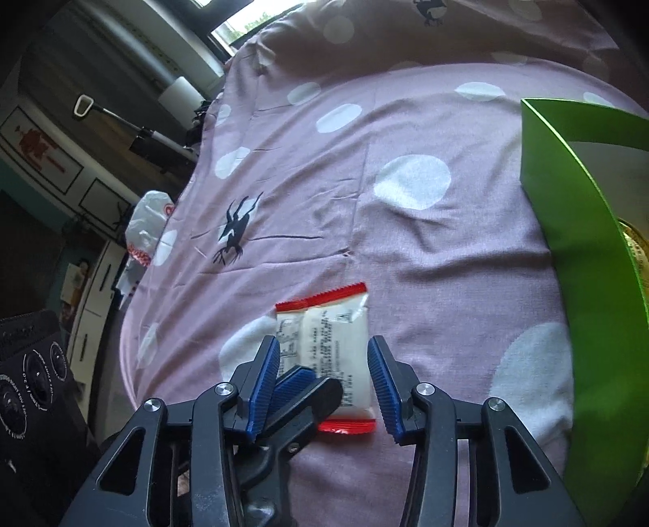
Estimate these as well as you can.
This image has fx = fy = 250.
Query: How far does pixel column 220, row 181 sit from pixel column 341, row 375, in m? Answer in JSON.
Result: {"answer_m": 0.351}
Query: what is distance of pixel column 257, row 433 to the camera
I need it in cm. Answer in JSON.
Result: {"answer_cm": 6.9}
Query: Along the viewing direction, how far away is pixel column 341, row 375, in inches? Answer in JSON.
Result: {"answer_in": 5.2}
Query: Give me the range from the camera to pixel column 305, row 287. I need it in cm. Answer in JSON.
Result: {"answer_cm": 18.9}
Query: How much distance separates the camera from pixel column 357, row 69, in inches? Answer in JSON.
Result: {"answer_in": 13.8}
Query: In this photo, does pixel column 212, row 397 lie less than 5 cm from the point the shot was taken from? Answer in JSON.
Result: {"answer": false}
